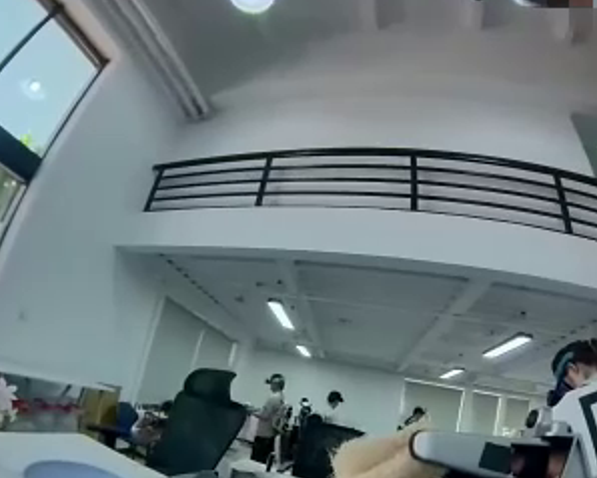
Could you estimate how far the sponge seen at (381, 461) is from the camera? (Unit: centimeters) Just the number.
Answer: 20.9
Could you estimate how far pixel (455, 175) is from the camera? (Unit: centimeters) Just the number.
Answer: 308.9
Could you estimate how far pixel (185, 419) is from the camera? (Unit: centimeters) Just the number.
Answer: 121.9
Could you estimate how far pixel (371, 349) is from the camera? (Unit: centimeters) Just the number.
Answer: 566.9
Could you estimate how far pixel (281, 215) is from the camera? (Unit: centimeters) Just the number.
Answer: 289.1
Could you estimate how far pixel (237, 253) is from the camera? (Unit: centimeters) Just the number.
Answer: 291.3
